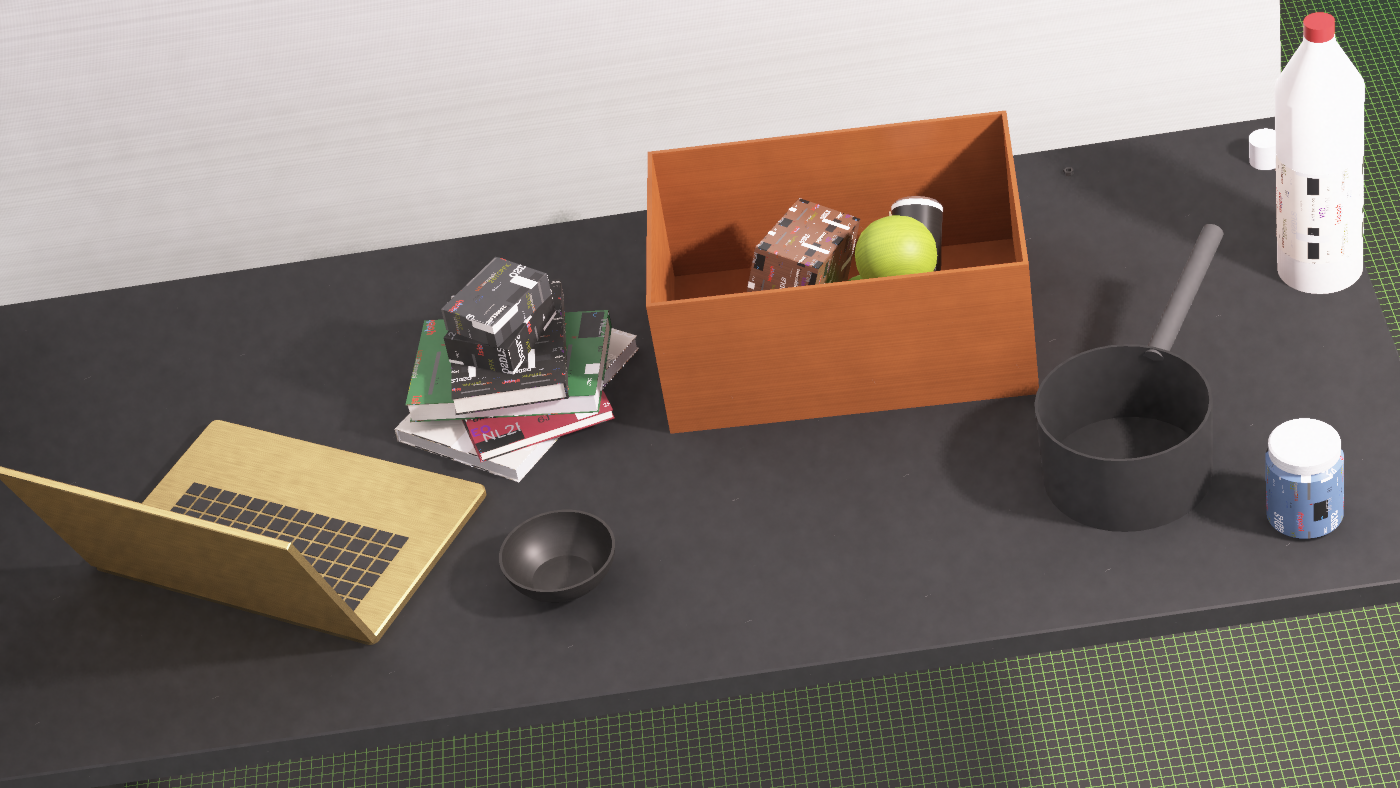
Query: I need to know: is the spot at 251,517 over 6 m from the camera?
Result: No
Query: Camera distance of the box at 805,249 (m)?
Result: 3.09
Query: Let me know the depth of the bowl at 557,555. Answer in m.
Result: 2.99
